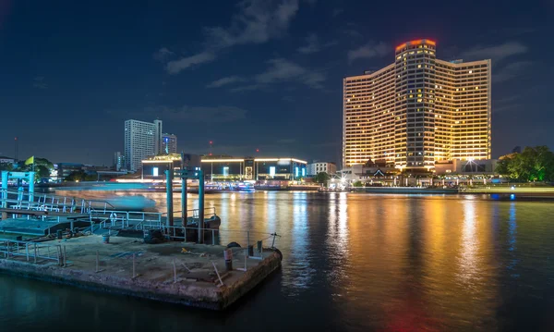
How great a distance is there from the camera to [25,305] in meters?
13.9

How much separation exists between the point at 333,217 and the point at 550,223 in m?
28.0

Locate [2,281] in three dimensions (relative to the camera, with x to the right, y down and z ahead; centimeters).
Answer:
(-1326, 557, 1625)

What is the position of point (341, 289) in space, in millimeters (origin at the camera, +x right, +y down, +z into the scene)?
(3204, 6178, 16812)

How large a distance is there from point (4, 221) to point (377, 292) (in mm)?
30341

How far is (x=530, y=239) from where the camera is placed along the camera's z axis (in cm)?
3173

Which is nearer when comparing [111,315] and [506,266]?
[111,315]

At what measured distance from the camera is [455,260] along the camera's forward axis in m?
23.2

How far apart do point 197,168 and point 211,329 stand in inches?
621

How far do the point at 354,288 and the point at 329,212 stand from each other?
42.9 metres

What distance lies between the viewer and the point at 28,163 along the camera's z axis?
50.1 meters

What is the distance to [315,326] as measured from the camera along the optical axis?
1271 cm

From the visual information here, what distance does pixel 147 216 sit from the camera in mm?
43531

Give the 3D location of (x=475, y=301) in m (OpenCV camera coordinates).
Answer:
(9.04, 6.16, 15.38)

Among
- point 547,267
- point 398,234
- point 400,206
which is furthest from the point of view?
point 400,206

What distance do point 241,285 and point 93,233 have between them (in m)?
15.9

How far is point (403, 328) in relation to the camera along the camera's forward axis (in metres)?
12.5

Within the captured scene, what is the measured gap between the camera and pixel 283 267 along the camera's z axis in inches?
812

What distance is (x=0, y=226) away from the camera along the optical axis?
2661 cm

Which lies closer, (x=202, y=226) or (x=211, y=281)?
(x=211, y=281)

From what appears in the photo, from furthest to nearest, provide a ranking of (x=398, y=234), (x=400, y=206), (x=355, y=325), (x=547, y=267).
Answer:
(x=400, y=206), (x=398, y=234), (x=547, y=267), (x=355, y=325)

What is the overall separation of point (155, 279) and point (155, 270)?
1296 millimetres
